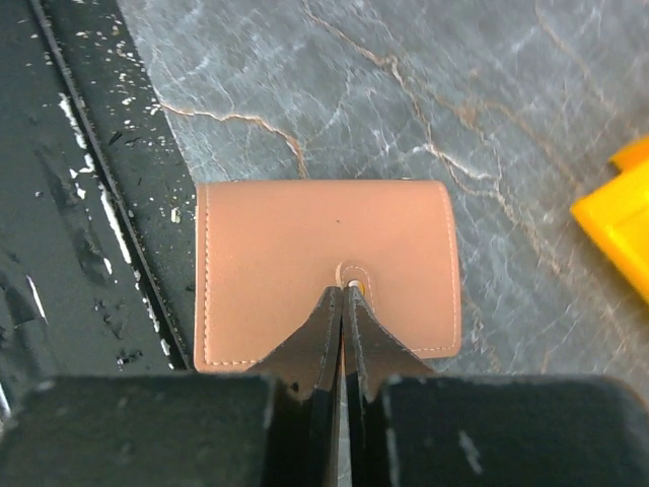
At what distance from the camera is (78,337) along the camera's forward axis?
0.182 m

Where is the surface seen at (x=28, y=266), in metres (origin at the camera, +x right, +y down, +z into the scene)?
(-0.121, 0.009, 0.184)

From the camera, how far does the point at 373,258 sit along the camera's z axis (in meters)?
0.161

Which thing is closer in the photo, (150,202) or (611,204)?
(611,204)

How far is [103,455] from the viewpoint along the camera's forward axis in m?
0.031

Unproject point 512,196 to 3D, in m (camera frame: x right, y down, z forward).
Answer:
(0.093, -0.023, 0.211)

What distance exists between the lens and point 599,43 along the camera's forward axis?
0.230 meters

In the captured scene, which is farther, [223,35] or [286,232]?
[223,35]

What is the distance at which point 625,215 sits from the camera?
0.172 m

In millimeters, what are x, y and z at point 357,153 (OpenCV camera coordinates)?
(16, -42, 206)

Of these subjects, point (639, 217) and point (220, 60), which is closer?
point (639, 217)

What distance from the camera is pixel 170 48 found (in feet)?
0.674

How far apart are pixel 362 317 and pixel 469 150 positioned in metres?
0.136

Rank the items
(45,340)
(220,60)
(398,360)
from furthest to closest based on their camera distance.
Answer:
(220,60) → (45,340) → (398,360)

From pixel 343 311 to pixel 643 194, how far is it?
13.6cm

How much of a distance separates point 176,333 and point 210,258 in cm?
6.7

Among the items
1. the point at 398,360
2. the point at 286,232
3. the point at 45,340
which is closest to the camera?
the point at 398,360

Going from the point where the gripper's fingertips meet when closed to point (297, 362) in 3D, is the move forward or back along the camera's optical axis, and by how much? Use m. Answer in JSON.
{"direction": "back", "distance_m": 0.067}

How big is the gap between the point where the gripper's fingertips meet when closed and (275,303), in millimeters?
23

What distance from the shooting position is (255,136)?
0.203 meters

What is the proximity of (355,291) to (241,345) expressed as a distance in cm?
4.2

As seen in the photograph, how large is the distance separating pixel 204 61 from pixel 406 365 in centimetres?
18.0

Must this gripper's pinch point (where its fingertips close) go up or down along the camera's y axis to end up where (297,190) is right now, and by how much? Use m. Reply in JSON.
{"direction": "up", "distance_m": 0.037}

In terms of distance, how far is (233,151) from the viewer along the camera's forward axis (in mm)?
201

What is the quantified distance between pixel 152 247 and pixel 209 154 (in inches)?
2.00

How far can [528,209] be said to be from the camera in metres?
0.210

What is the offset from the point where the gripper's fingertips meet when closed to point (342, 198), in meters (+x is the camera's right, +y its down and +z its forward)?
(0.000, -0.035, 0.015)
